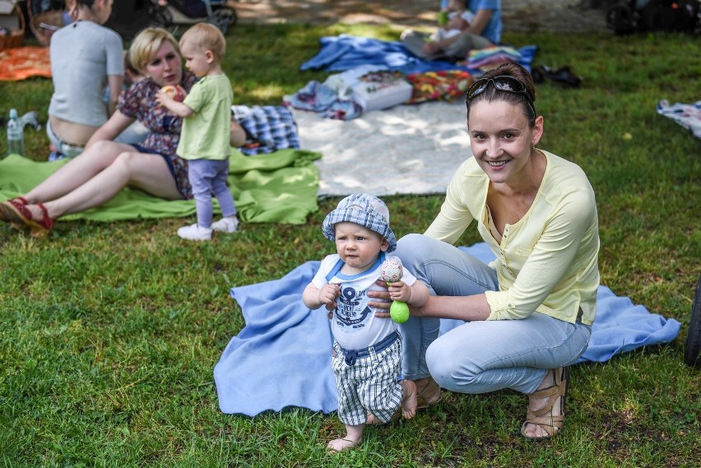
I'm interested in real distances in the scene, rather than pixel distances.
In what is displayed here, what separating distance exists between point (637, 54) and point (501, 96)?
6.94 metres

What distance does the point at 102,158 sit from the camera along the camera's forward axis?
197 inches

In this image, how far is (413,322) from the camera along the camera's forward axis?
3096mm

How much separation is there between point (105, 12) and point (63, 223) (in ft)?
5.25

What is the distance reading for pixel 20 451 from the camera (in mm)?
2941

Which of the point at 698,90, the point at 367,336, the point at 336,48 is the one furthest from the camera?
the point at 336,48

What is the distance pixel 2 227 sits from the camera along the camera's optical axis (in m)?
4.80

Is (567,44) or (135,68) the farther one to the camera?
(567,44)

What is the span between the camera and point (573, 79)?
7.69 meters

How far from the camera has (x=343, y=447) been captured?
298 centimetres

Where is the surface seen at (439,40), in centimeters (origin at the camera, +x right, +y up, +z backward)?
(91, 198, -826)

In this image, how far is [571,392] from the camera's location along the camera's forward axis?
3.31 meters

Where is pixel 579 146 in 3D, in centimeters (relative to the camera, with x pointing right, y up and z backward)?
(174, 66, -614)

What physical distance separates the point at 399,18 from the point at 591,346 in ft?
27.0

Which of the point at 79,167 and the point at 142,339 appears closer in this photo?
the point at 142,339

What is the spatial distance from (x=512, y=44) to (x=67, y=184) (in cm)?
612

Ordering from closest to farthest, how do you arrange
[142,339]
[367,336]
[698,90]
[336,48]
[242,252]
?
[367,336] < [142,339] < [242,252] < [698,90] < [336,48]

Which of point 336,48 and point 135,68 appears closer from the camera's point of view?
point 135,68

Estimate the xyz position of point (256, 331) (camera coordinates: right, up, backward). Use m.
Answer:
(-0.44, -0.46, -3.80)

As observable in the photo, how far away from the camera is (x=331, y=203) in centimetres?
540

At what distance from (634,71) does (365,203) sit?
243 inches

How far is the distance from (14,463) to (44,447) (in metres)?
0.13

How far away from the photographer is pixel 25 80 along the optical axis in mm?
7934
